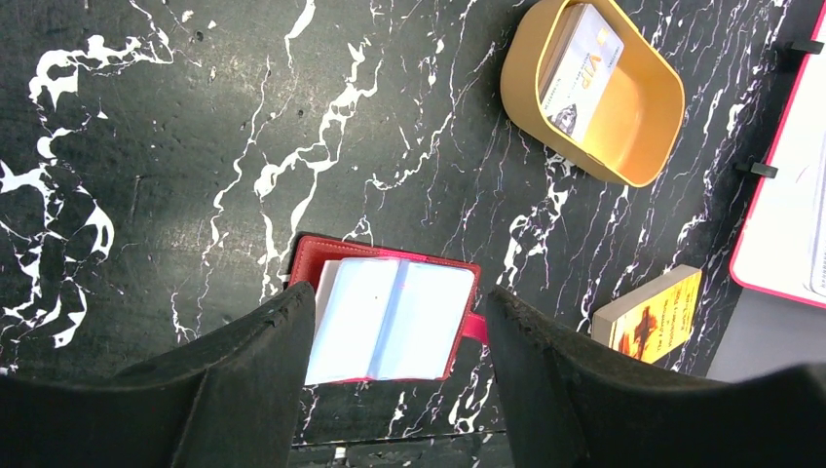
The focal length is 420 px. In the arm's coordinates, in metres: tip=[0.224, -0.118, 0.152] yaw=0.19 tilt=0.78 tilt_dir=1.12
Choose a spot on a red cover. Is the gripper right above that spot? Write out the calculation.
Red cover: pixel (317, 249)
Spot straight below the gripper: (288, 213)
Error right in the image ~ 0.016 m
Error up in the image ~ -0.026 m
Image right, in the arm's axes = (cos(yaw), sin(yaw)) = (cos(0.19), sin(0.19)) = (0.982, 0.189)
Image up, in the arm's axes = (-sin(yaw), cos(yaw)) = (-0.189, 0.982)
Move = error right * image right + error up * image up = 0.016 * (0.982, 0.189) + (-0.026) * (-0.189, 0.982) = (0.021, -0.023) m
New position = tip + move = (0.224, -0.118) + (0.021, -0.023) = (0.245, -0.141) m
Distance to move = sqrt(0.021**2 + (-0.023)**2) = 0.031 m
Lined up (within 0.02 m)? 0.031 >= 0.02, so no
